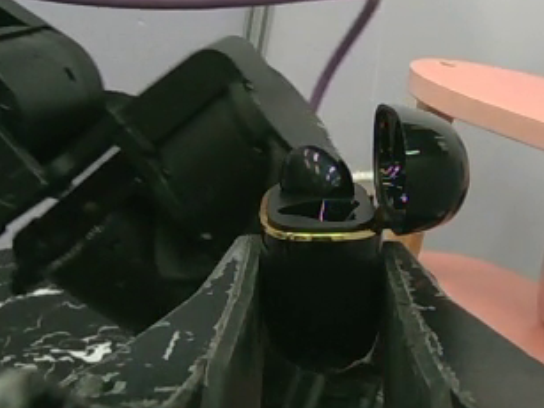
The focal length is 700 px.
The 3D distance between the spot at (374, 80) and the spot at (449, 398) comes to 872 millimetres.
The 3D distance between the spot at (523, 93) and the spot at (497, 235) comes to 406 millimetres.
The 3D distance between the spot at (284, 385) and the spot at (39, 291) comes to 576 millimetres.
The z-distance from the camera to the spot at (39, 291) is 804 millimetres.
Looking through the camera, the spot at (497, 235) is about 820 millimetres away.
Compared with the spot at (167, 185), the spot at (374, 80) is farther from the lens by 659 millimetres.
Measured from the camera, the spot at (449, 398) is 68 millimetres away.
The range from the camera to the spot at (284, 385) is 291 millimetres.
